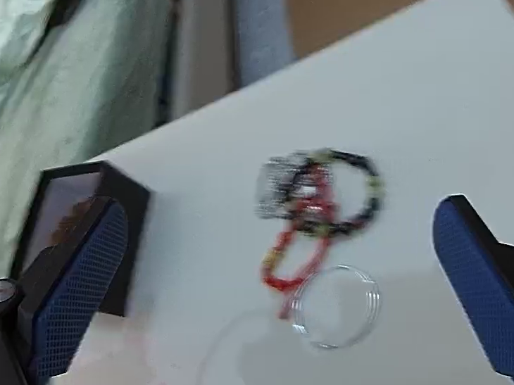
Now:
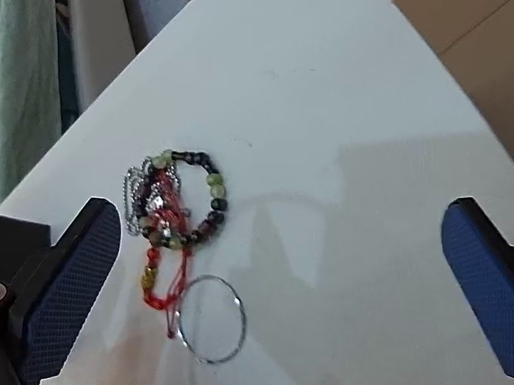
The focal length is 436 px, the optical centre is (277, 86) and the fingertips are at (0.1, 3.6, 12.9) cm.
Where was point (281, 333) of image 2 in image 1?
[411, 333]
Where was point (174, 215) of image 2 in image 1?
[322, 205]
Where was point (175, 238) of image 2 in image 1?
[324, 225]
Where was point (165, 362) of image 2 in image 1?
[267, 342]
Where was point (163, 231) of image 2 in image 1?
[312, 217]
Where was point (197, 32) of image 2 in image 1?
[366, 60]
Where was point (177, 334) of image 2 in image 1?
[291, 316]
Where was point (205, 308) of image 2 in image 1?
[332, 296]
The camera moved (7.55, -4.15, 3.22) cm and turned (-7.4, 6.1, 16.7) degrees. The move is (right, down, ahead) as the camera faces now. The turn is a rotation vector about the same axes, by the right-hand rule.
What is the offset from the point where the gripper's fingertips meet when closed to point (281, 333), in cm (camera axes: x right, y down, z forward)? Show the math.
In image 1: (411, 333)
Lens distortion: too large to triangulate
Depth by eye ≈ 18.5 cm
Right of the camera ≈ 0.2 cm
Down from the camera ≈ 11.9 cm
From the fingertips = (right, down, depth) − fingertips = (0.2, 11.9, 18.5) − (0.1, 3.6, 12.9) = (0.1, 8.3, 5.6) cm
Is that point where the fingertips would close? no
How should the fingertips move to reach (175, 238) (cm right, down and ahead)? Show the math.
In image 1: (324, 225)
Lens distortion: too large to triangulate
Depth by eye ≈ 22.9 cm
Right of the camera ≈ -5.7 cm
Down from the camera ≈ 8.6 cm
From the fingertips = (right, down, depth) − fingertips = (-5.7, 8.6, 22.9) − (0.1, 3.6, 12.9) = (-5.8, 5.0, 10.0) cm
Is that point where the fingertips would close? no
